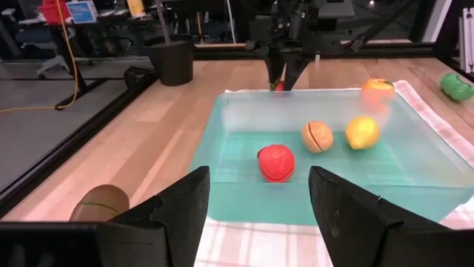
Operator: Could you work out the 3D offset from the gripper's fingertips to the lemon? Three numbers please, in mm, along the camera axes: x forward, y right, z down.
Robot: (204, 151, -23)
